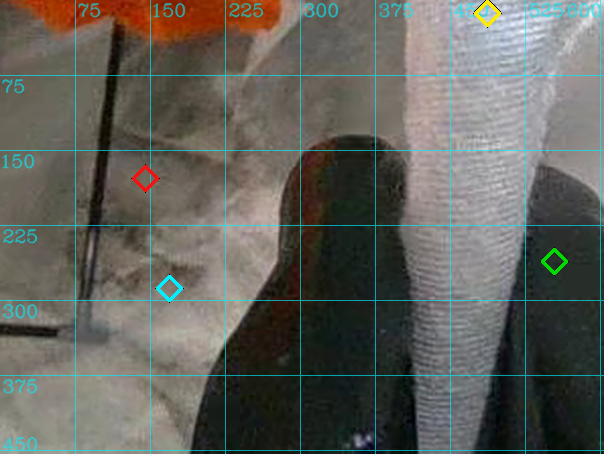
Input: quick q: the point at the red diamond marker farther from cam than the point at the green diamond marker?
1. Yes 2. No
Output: 1
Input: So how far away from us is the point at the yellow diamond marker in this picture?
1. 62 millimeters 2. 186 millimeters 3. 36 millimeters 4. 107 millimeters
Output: 1
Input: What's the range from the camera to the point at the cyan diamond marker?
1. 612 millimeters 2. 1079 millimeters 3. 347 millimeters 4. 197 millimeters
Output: 2
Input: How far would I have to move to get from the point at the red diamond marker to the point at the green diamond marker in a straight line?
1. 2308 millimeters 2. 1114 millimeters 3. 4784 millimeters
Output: 2
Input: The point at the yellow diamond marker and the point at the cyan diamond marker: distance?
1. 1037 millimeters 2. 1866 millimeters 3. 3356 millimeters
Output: 1
